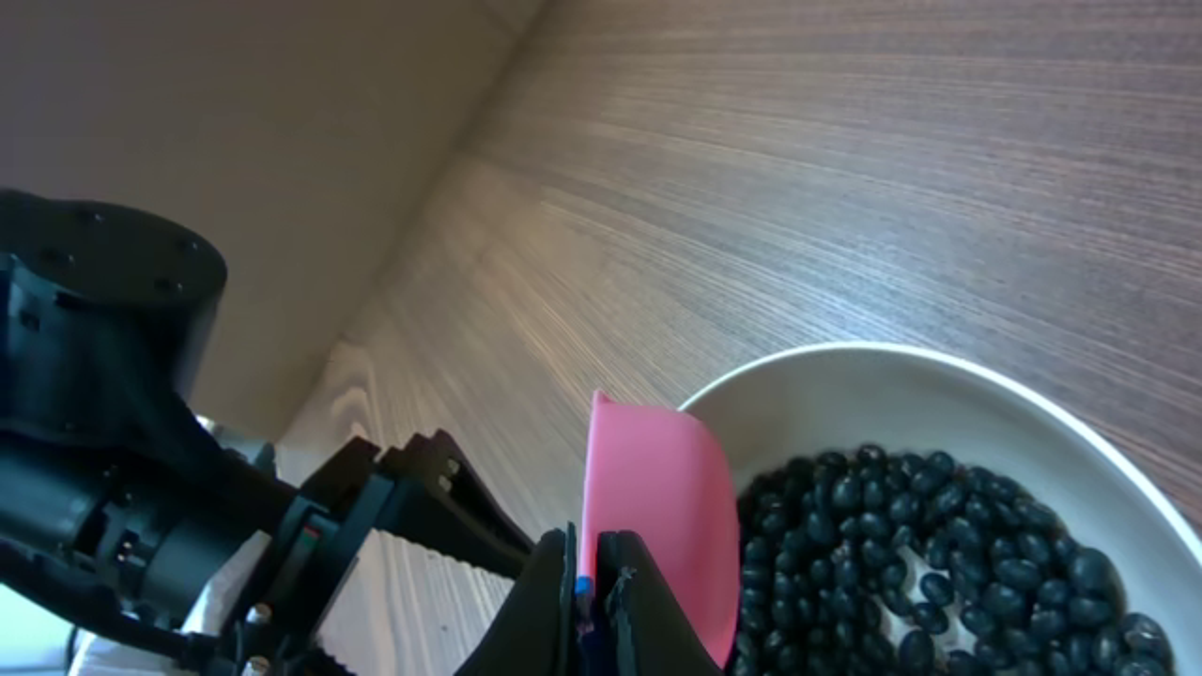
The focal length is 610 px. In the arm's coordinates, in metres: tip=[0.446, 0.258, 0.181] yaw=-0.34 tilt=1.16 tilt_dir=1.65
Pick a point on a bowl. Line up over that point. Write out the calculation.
Bowl: pixel (836, 395)
Going straight down, the gripper lands at: (918, 638)
Error right in the image ≈ 0.004 m
Error up in the image ≈ 0.068 m
Image right, in the arm's axes = (cos(yaw), sin(yaw)) = (cos(-0.34), sin(-0.34)) = (0.943, -0.333)
Image up, in the arm's axes = (-sin(yaw), cos(yaw)) = (0.333, 0.943)
Move = error right × image right + error up × image up = 0.004 × (0.943, -0.333) + 0.068 × (0.333, 0.943) = (0.026, 0.063) m
Goal = tip + move = (0.446, 0.258) + (0.026, 0.063) = (0.472, 0.321) m
Length of the move = √(0.026² + 0.063²) = 0.068 m
Lined up already (within 0.02 m)? 0.068 ≥ 0.02, so no
